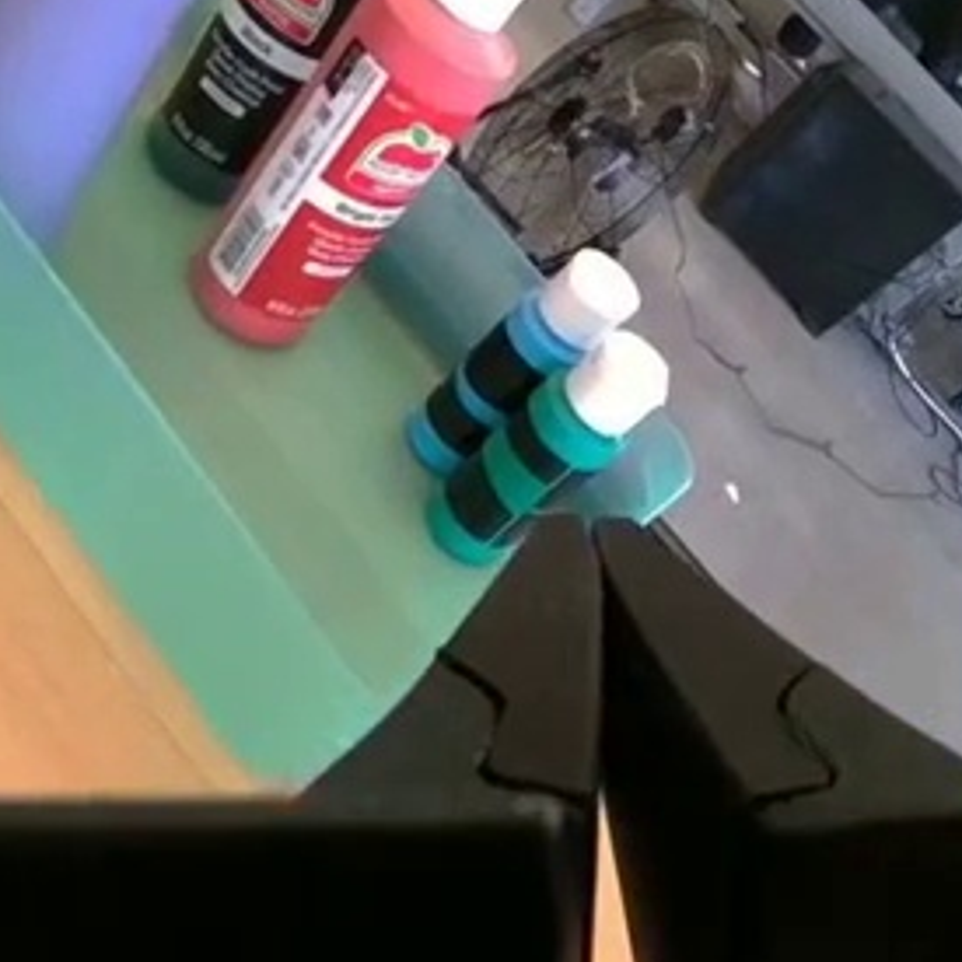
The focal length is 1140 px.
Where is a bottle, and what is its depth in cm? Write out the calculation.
Location: (421, 61)
Opposite edges: (309, 91), (432, 172)
Size in the image = √((432 − 309)² + (172 − 91)²) = 147 px
Physical size ≈ 4.5 cm
Depth = focal length × physical size / size in the image = 1140 × 4.5 / 147 = 34.9 cm
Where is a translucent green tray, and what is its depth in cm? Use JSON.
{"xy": [173, 505], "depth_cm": 28.4}
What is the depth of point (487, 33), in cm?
33.8
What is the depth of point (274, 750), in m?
0.296
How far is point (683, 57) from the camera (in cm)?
188.5
